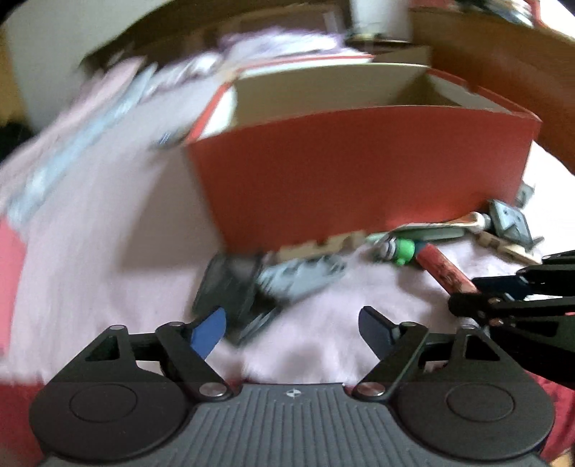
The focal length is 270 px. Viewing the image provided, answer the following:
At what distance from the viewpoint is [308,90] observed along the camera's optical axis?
360mm

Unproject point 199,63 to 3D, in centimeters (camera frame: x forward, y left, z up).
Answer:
(125.4, 55.7, 108.8)

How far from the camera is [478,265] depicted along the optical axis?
21.3 centimetres

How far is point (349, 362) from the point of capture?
0.574ft

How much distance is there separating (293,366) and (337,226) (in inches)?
4.90

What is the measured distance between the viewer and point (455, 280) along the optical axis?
178 mm

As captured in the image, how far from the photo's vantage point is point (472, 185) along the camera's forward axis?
0.218 m

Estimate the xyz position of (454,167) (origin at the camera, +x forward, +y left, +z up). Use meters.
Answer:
(0.202, -0.144, 0.071)

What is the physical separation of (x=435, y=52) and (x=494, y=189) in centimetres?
194.5

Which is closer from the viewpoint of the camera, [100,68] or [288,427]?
[288,427]

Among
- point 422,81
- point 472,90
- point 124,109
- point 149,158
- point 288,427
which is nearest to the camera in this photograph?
point 288,427

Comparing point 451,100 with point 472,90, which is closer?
point 472,90

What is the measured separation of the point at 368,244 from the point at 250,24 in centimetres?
194.9

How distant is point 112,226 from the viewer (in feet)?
1.088

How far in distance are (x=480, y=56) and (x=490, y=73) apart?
0.136 metres

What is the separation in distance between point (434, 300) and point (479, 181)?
0.428 ft

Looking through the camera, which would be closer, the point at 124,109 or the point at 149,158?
the point at 149,158

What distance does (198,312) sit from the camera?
20.3cm

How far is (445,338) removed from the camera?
0.083 m

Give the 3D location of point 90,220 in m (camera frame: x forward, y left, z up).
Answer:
(0.361, 0.347, 0.044)

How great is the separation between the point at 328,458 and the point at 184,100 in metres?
1.073

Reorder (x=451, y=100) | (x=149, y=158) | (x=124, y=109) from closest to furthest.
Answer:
(x=451, y=100) < (x=149, y=158) < (x=124, y=109)

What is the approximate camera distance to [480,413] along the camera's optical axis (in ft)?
0.136
